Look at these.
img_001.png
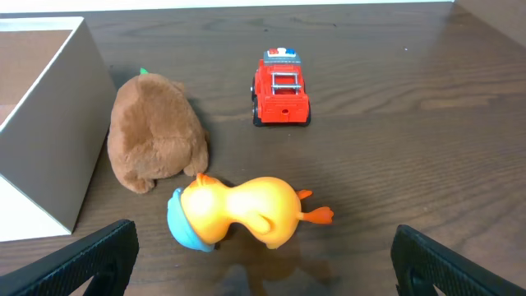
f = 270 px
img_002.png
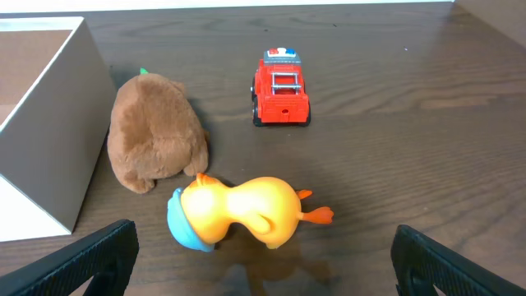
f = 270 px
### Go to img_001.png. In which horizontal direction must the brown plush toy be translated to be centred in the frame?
right

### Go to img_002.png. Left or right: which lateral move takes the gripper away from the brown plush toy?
right

